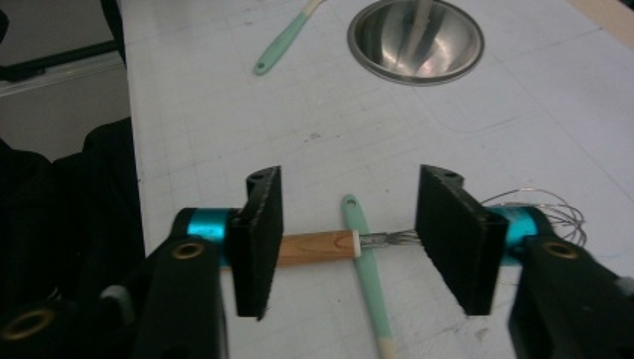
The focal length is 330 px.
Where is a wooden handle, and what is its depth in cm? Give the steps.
Location: (326, 246)
Edge pixels: (317, 234), (319, 261)
Size in the image = sqrt((319 - 317)^2 + (261 - 234)^2) = 27 px
Real size ≈ 1.9 cm
Depth = focal length * real size / size in the image = 330 * 1.9 / 27 = 23.2 cm
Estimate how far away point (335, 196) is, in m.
0.269
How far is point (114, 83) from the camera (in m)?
1.215
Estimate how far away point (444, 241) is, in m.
0.090
